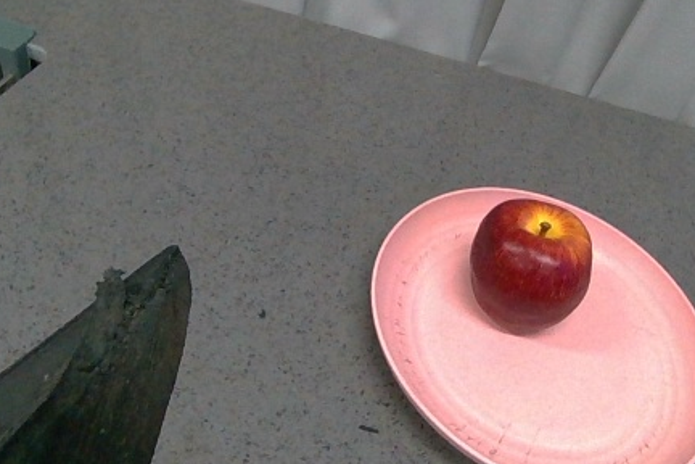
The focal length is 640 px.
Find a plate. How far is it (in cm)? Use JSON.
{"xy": [597, 406], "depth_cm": 38.7}
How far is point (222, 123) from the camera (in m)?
0.53
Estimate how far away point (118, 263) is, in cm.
40.3
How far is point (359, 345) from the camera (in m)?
0.39
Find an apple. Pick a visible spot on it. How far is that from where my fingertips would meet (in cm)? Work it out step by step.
Where the fingertips would meet: pixel (456, 267), depth: about 10.2 cm
Apple: pixel (530, 247), depth: about 38.1 cm
Forward = object depth - fingertip depth = 38.1 - 10.2 = 27.9 cm
Right of the fingertips: about 7.2 cm
Down from the fingertips: about 3.8 cm
Straight-line distance = sqrt(forward^2 + right^2 + down^2) = sqrt(27.9^2 + 7.2^2 + 3.8^2) = 29.1 cm
